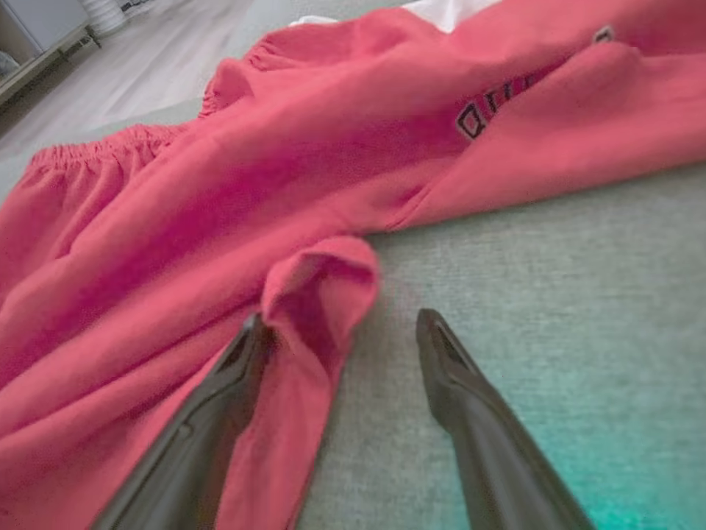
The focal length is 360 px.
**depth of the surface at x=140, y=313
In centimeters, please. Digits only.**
10.4

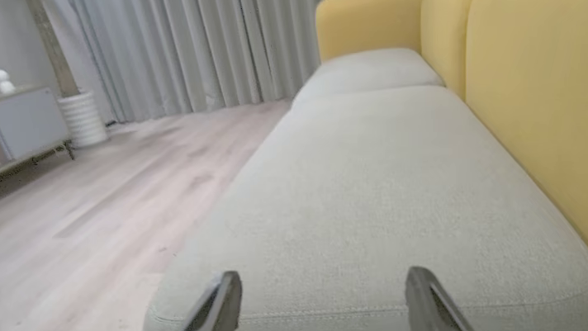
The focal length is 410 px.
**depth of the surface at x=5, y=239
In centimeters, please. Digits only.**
175.2

